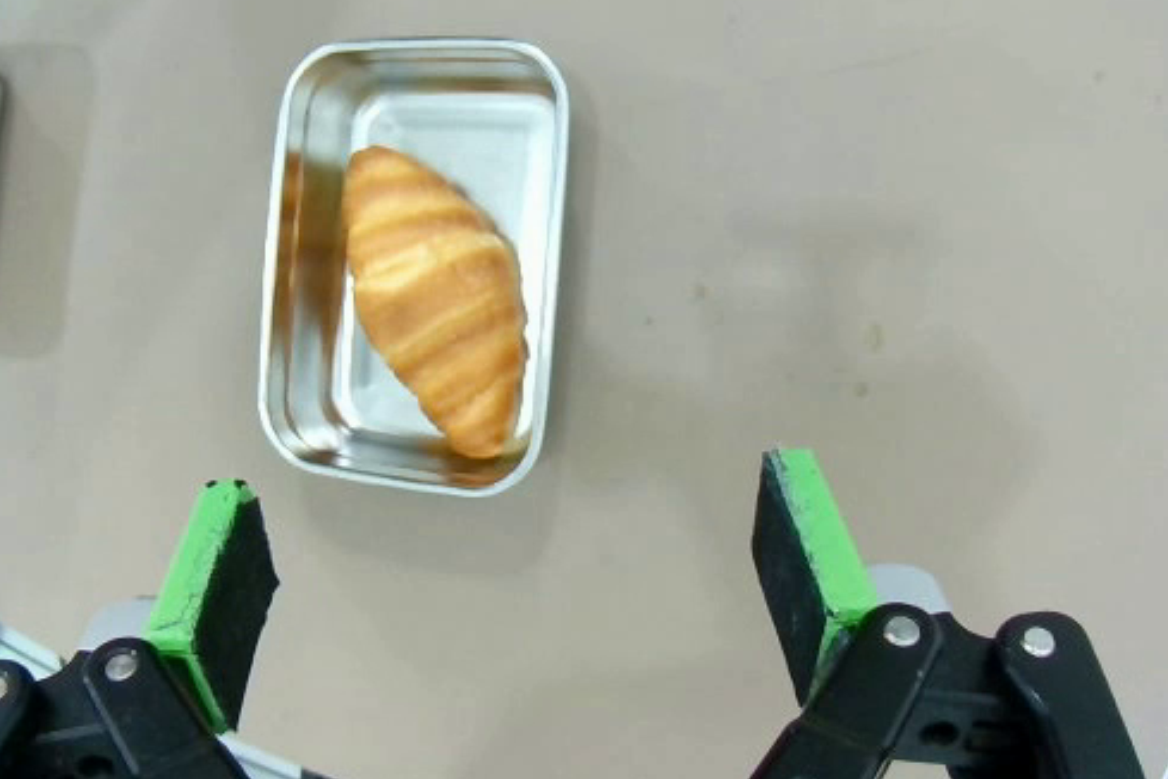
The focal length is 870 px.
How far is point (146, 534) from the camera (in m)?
0.447
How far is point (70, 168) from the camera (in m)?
0.465
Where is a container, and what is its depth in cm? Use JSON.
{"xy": [476, 111], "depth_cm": 39.3}
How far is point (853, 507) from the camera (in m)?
0.346
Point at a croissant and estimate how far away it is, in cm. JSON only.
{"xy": [433, 268], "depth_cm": 34.9}
